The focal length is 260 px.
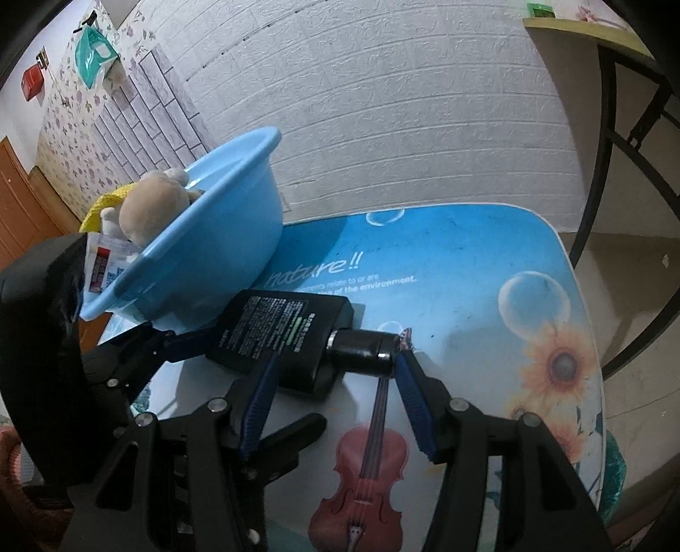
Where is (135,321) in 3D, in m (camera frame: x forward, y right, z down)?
(0.160, -0.159, 0.027)

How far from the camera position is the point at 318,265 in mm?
204

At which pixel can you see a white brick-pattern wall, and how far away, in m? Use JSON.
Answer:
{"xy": [383, 106], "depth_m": 0.508}

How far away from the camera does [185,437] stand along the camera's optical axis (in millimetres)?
61

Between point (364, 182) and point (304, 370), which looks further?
point (364, 182)

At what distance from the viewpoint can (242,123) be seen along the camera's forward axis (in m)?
0.603

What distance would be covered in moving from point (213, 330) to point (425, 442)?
14.8cm

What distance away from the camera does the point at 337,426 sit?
4.73 inches

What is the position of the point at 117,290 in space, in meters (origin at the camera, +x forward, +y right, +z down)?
(0.107, -0.123, 0.002)

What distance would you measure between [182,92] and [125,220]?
2.491 feet

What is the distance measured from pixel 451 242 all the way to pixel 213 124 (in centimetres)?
77.9

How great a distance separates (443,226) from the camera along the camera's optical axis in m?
0.184

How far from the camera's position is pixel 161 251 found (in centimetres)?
11.3

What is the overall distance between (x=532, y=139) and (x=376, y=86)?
1.360 ft

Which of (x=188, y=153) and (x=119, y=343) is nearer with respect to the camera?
(x=119, y=343)

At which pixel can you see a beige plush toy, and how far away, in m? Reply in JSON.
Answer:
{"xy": [153, 204], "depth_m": 0.111}

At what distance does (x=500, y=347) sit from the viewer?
115mm

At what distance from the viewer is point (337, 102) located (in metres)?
0.523

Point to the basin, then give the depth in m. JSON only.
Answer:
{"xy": [221, 237], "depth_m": 0.158}

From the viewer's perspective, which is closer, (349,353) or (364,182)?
(349,353)
